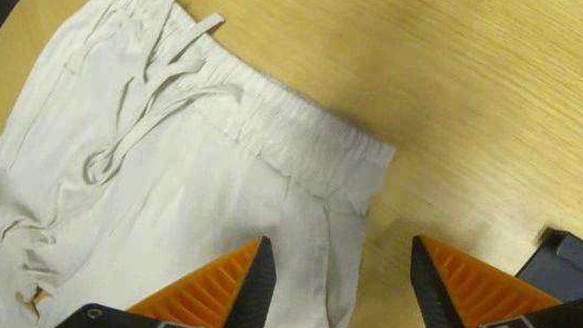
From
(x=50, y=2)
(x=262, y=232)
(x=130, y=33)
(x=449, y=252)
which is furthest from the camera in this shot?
(x=50, y=2)

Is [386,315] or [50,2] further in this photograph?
[50,2]

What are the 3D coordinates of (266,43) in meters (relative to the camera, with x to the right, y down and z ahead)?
(-0.017, -0.082, 0.197)

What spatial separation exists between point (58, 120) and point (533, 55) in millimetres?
347

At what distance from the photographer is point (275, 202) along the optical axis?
168 mm

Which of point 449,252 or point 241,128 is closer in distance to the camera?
point 449,252

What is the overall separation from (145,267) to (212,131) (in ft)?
0.339

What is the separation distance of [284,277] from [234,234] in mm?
35

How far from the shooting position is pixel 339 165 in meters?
0.159

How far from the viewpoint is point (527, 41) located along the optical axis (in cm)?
15.0

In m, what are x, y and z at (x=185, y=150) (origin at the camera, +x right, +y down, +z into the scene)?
(-0.060, -0.007, 0.188)

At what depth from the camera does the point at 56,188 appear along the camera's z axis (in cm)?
22.8

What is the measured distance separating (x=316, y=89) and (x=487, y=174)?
0.104 m

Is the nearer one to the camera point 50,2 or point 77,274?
point 77,274

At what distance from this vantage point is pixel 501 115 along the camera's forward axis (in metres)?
0.152

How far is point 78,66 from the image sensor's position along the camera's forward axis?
0.239 meters

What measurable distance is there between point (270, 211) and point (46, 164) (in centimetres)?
20.9

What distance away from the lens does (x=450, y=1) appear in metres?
0.166

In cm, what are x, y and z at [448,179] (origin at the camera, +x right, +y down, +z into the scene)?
(7.7, 1.1, 15.7)

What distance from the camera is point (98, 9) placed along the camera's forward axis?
23.7cm

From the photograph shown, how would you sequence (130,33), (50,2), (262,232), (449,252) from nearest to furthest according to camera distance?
(449,252), (262,232), (130,33), (50,2)

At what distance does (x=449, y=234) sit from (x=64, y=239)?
10.22 inches

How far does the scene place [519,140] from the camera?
0.484 feet
